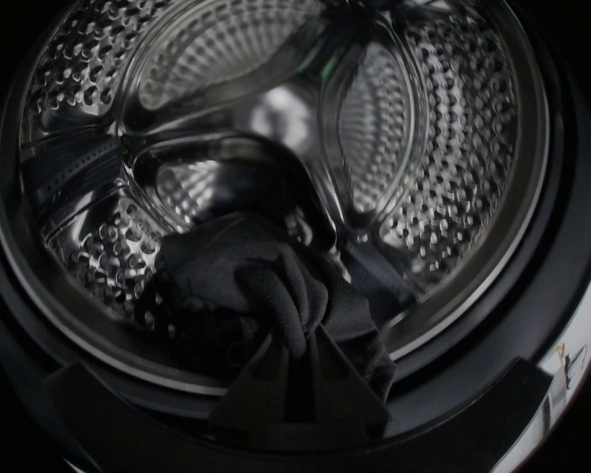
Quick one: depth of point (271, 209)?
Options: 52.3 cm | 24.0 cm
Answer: 24.0 cm
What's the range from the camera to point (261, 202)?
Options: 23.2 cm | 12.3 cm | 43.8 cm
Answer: 23.2 cm
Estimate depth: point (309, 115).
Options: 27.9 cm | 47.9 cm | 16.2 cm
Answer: 16.2 cm
